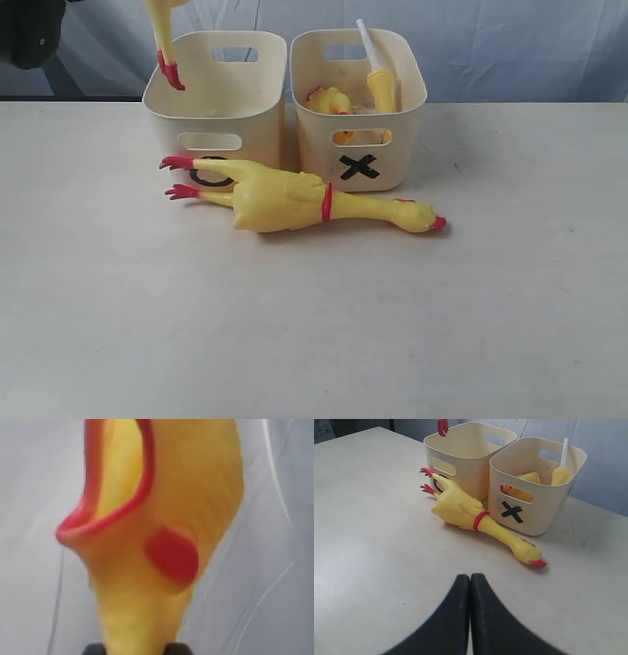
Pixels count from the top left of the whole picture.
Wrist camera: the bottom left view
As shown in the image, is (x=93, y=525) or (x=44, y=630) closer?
(x=93, y=525)

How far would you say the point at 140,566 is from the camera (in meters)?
0.108

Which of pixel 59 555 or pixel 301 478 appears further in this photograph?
pixel 301 478

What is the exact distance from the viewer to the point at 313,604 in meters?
0.630

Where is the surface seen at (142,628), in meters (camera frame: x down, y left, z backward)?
(0.019, 0.003, -0.106)

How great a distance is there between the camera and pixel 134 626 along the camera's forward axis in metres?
0.106

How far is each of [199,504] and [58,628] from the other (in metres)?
0.358

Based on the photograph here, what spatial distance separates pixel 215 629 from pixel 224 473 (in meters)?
0.440

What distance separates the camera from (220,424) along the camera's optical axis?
0.410ft

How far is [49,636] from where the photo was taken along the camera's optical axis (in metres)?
0.447

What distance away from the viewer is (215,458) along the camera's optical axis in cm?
12.3

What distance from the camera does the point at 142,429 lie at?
0.368 ft

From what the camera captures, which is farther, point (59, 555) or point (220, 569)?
point (220, 569)

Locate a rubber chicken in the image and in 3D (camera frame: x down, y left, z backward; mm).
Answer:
[160,473], at (-14, -1, -113)

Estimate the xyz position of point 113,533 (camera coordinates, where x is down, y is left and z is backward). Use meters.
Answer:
(-0.001, 0.009, -0.107)

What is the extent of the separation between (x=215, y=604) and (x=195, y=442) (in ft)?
1.466

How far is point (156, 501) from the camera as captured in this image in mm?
112

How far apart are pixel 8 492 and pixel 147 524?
1.189ft
